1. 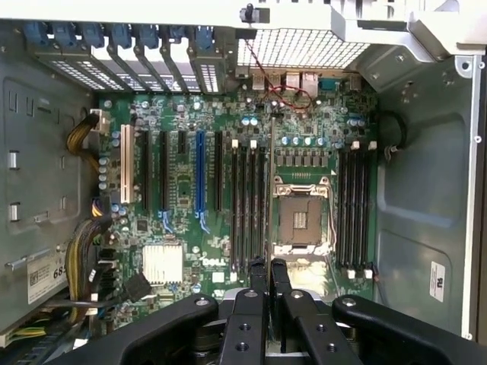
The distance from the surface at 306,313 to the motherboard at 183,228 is 266 mm.
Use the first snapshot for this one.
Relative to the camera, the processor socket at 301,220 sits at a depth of 351 mm.
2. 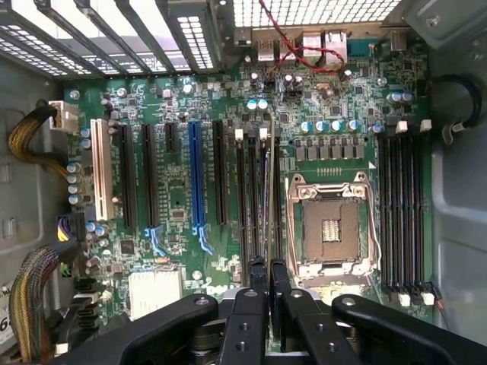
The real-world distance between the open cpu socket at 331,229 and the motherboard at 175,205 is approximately 140 mm.
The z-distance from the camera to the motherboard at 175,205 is 267 mm.
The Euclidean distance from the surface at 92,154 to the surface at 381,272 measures 277 mm.
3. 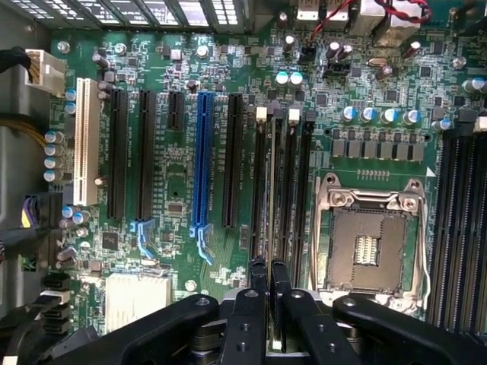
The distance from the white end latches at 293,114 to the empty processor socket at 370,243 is 103 mm.
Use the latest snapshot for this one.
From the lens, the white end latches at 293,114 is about 186 mm away.
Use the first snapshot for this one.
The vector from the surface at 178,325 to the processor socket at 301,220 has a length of 275 mm.
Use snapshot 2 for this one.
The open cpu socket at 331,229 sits 265 mm from the camera.
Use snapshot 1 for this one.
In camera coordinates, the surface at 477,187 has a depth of 205 mm.
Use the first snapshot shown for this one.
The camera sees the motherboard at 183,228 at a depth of 347 mm.
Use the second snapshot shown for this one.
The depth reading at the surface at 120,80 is 263 mm.
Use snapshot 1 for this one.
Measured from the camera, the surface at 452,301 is 224 mm away.
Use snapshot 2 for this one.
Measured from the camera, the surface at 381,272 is 266 mm away.
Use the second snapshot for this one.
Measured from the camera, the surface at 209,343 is 99 mm away.
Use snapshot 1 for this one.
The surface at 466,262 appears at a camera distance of 209 mm.
